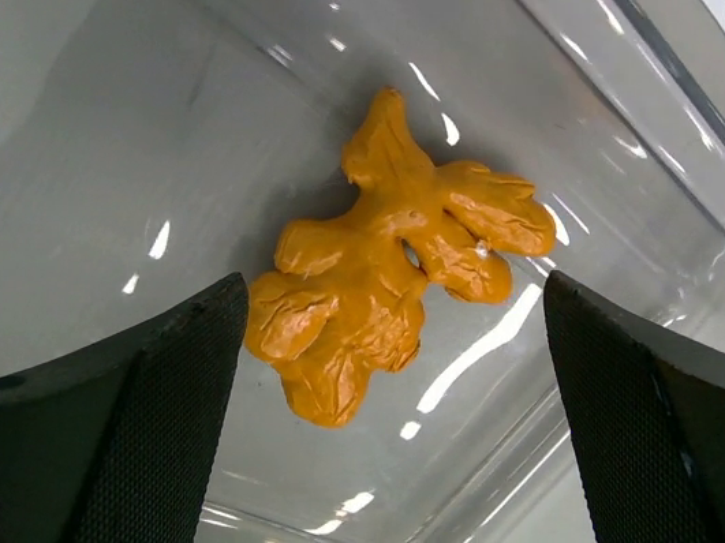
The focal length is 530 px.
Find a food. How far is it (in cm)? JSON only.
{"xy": [336, 317], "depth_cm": 20.3}
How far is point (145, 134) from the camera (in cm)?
18.2
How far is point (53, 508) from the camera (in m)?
0.068
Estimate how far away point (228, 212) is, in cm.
20.0
